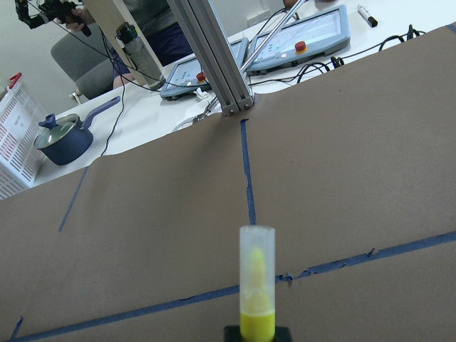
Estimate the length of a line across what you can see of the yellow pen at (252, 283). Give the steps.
True size ~ 1.3 cm
Endpoints: (240, 283), (274, 283)
Size in the image = 274 - 240 = 34 px
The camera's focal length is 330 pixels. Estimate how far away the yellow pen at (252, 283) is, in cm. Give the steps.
Depth = focal length * true size / size in the image = 330 * 1.3 / 34 = 12.6 cm
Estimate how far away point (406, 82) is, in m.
0.534
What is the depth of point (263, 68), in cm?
94.2
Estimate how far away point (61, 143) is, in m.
1.039
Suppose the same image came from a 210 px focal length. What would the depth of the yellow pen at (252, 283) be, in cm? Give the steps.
Depth = focal length * true size / size in the image = 210 * 1.3 / 34 = 8.0 cm
